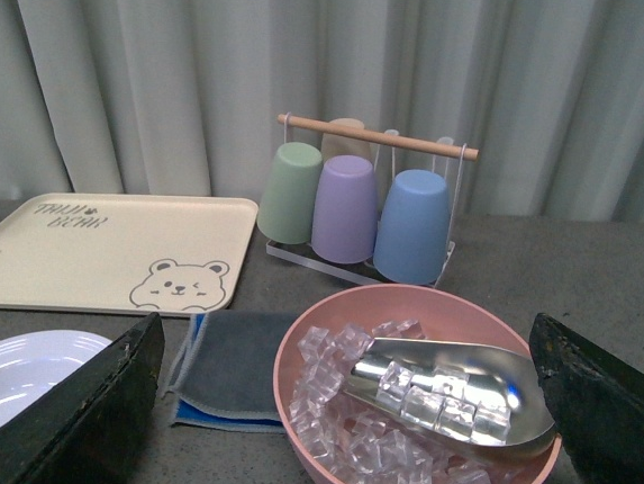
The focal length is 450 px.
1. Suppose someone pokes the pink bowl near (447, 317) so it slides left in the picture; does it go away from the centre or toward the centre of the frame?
toward the centre
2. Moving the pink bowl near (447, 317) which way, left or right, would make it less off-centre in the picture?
left
